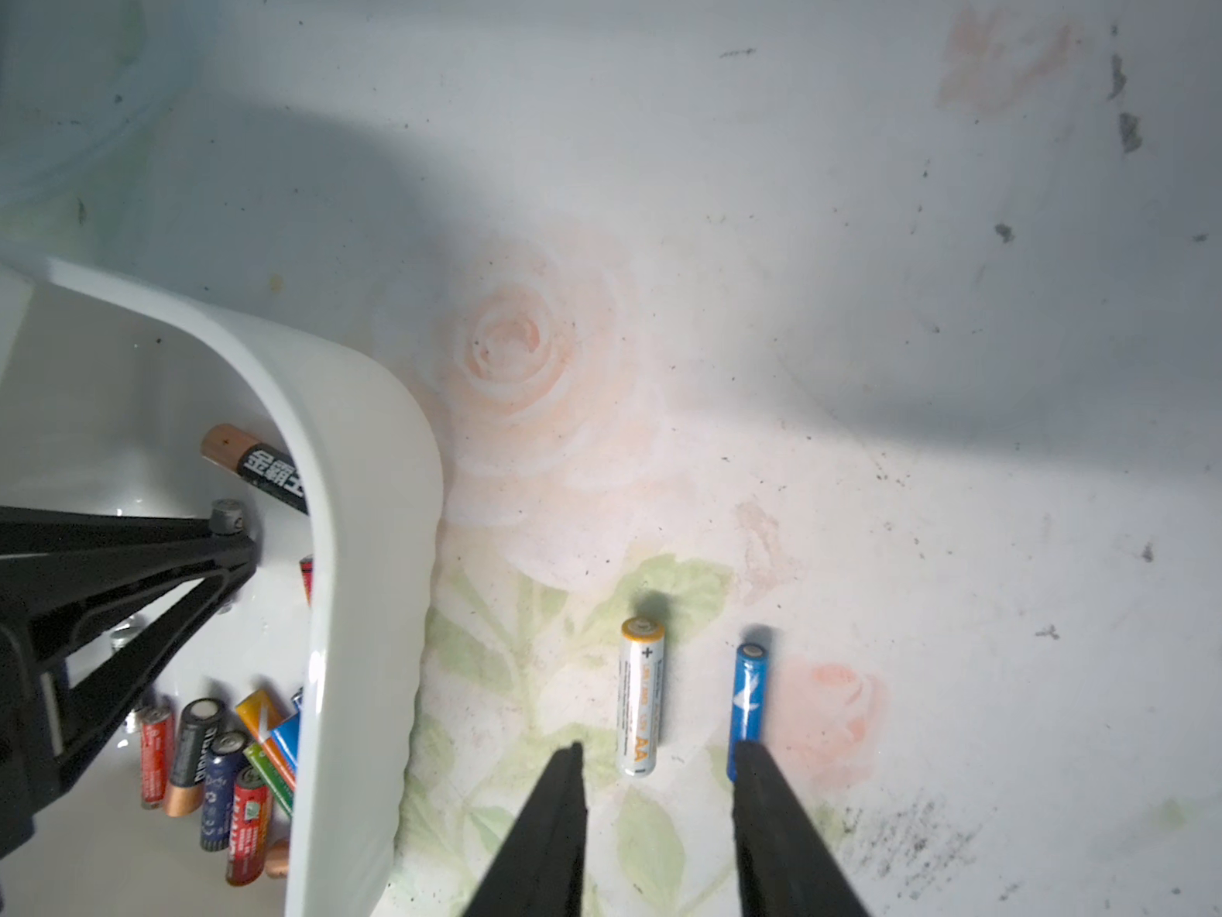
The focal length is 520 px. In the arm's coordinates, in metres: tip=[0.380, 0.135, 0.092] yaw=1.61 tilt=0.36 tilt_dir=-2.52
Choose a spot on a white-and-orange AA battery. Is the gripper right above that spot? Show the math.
White-and-orange AA battery: at (641, 657)
Going straight down, the gripper lands at: (695, 587)
Gap right in the image ≈ -0.016 m
Gap up in the image ≈ -0.018 m
Image right, in the arm's axes = (cos(yaw), sin(yaw)) = (cos(1.61), sin(1.61)) = (-0.039, 0.999)
Image up, in the arm's axes = (-sin(yaw), cos(yaw)) = (-0.999, -0.039)
Move = gap right × image right + gap up × image up = -0.016 × (-0.039, 0.999) + (-0.018) × (-0.999, -0.039) = (0.019, -0.015) m
Target = tip + move = (0.380, 0.135) + (0.019, -0.015) = (0.399, 0.120) m
Length of the move = √(0.019² + (-0.015)²) = 0.024 m
Lined up (within 0.02 m)? 0.024 ≥ 0.02, so no
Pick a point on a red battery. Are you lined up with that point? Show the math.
Red battery: at (156, 721)
Going straight down, the gripper lands at: (695, 587)
Gap right in the image ≈ -0.230 m
Gap up in the image ≈ -0.073 m
Image right, in the arm's axes = (cos(yaw), sin(yaw)) = (cos(1.61), sin(1.61)) = (-0.039, 0.999)
Image up, in the arm's axes = (-sin(yaw), cos(yaw)) = (-0.999, -0.039)
Move = gap right × image right + gap up × image up = -0.230 × (-0.039, 0.999) + (-0.073) × (-0.999, -0.039) = (0.082, -0.227) m
Target = tip + move = (0.380, 0.135) + (0.082, -0.227) = (0.462, -0.092) m
Length of the move = √(0.082² + (-0.227)²) = 0.241 m
Lined up (within 0.02 m)? 0.241 ≥ 0.02, so no
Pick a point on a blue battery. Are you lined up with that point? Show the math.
Blue battery: at (228, 747)
Going straight down, the gripper lands at: (695, 587)
Gap right in the image ≈ -0.192 m
Gap up in the image ≈ -0.079 m
Image right, in the arm's axes = (cos(yaw), sin(yaw)) = (cos(1.61), sin(1.61)) = (-0.039, 0.999)
Image up, in the arm's axes = (-sin(yaw), cos(yaw)) = (-0.999, -0.039)
Move = gap right × image right + gap up × image up = -0.192 × (-0.039, 0.999) + (-0.079) × (-0.999, -0.039) = (0.086, -0.189) m
Target = tip + move = (0.380, 0.135) + (0.086, -0.189) = (0.466, -0.054) m
Length of the move = √(0.086² + (-0.189)²) = 0.208 m
Lined up (within 0.02 m)? 0.208 ≥ 0.02, so no
